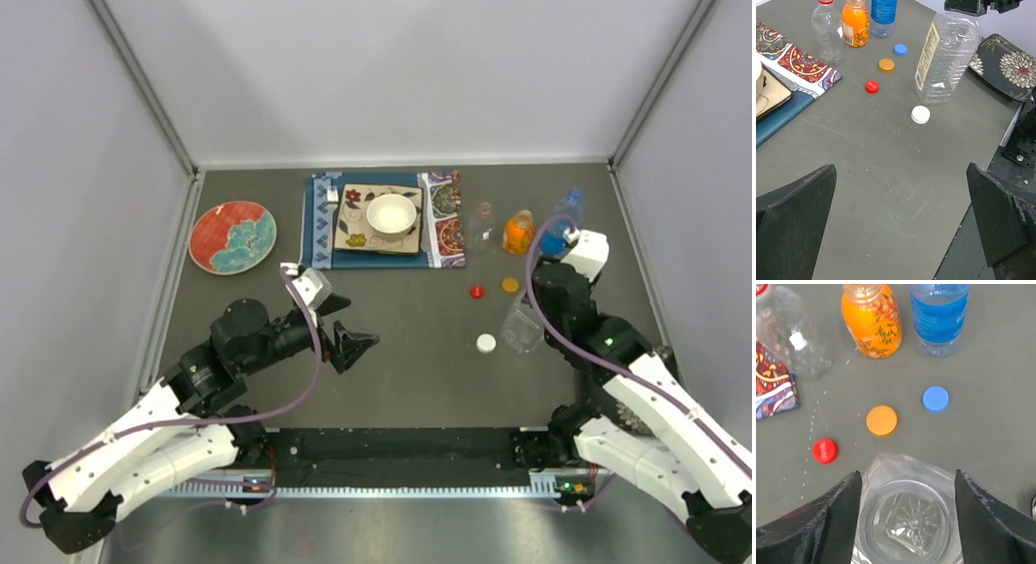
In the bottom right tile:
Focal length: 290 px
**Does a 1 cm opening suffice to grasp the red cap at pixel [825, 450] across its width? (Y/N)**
N.

